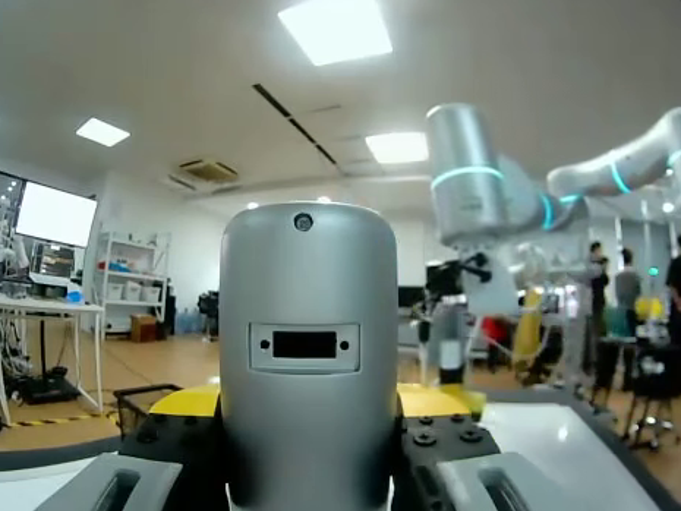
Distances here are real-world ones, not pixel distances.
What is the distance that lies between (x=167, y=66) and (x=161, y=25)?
49.0cm

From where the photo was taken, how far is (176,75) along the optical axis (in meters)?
2.043

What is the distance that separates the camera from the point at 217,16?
1502 mm

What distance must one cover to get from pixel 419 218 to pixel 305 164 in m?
2.142

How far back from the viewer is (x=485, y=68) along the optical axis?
1.896 metres

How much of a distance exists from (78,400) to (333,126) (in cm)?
336.5

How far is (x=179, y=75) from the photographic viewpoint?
2.054 m

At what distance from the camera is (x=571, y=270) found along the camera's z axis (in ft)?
4.942

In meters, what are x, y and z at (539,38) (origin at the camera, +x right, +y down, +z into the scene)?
(1.435, -1.490, 1.425)

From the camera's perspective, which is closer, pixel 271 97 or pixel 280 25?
pixel 280 25

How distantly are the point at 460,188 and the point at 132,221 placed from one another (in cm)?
512.4

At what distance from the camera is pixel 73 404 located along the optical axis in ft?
4.414

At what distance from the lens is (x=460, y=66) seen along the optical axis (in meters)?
1.945

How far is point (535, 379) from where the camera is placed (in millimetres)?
2959

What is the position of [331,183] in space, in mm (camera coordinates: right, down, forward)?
(-118, -1025, 4358)

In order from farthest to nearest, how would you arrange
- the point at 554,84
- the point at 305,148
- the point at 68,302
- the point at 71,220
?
the point at 305,148 → the point at 554,84 → the point at 71,220 → the point at 68,302

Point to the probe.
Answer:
(308, 362)

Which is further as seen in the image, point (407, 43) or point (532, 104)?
point (532, 104)
